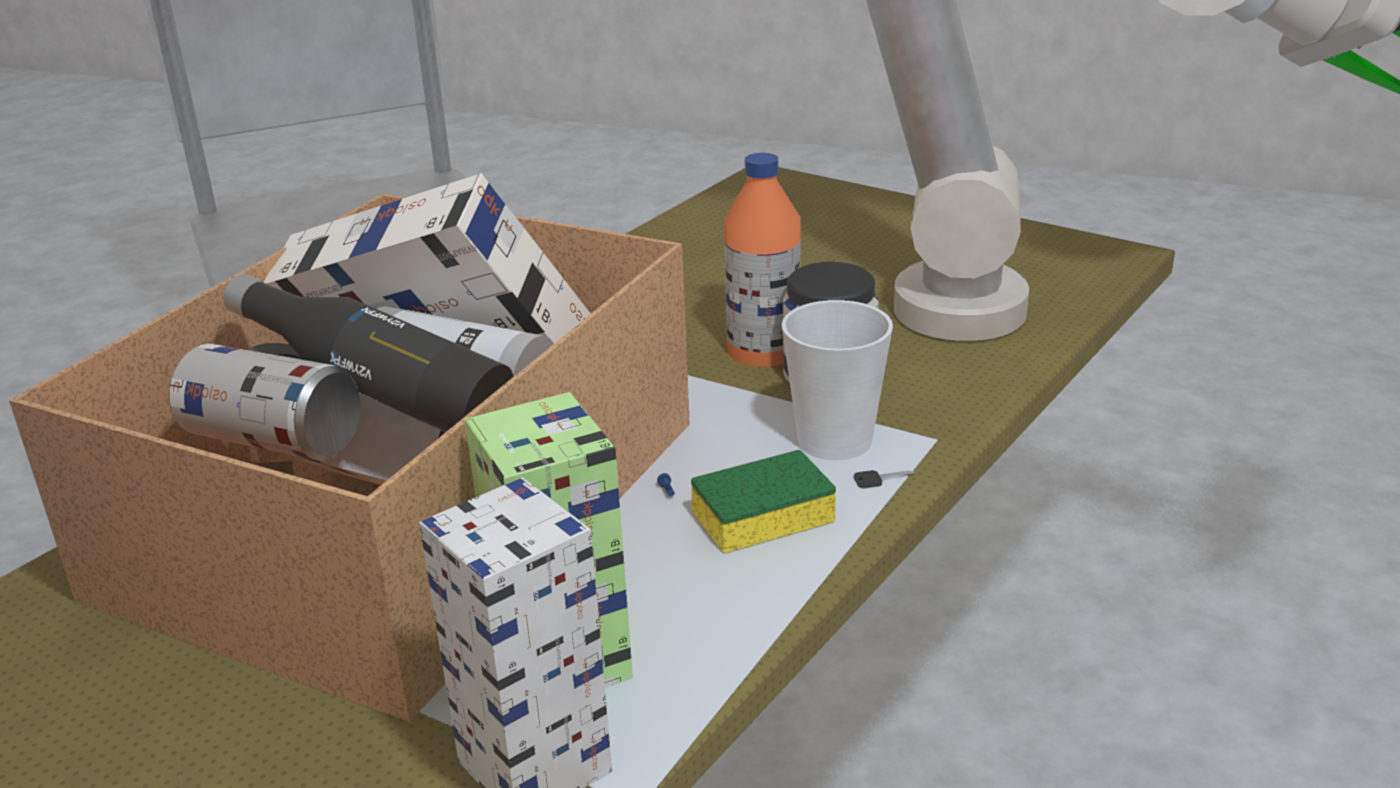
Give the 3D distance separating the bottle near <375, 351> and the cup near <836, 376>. ~35.6 cm
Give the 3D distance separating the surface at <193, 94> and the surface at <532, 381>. ~138.3 cm
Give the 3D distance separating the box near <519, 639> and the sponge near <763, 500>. ~32.2 cm
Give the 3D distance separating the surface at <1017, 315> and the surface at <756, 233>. ~27.9 cm
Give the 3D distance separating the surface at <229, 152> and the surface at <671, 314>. ~303.2 cm
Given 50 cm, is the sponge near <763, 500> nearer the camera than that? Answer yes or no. no
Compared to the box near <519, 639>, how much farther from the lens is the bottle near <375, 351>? ~20.9 cm
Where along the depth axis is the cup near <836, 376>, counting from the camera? ~107.0 cm
